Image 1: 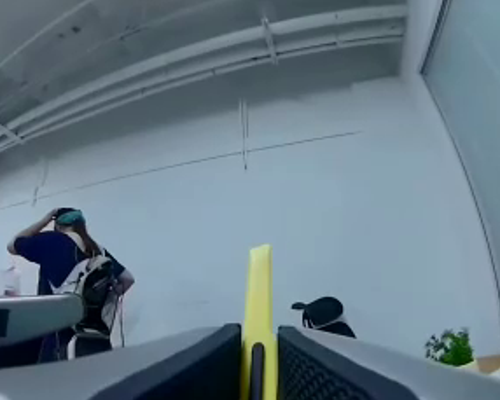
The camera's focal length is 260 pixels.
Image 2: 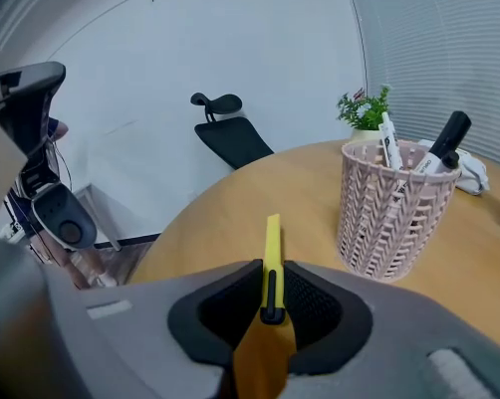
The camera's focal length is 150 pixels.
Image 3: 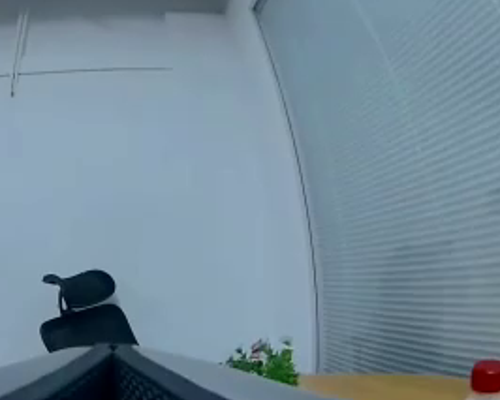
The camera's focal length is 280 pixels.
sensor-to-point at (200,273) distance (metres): 1.27
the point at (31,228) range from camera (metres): 0.96
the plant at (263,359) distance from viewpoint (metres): 0.50
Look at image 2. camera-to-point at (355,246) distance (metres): 0.09
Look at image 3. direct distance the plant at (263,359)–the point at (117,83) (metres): 1.38
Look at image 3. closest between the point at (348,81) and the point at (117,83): point at (348,81)
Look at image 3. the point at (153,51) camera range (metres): 1.43
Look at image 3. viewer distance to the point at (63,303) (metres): 0.84
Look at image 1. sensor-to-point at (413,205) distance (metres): 1.45
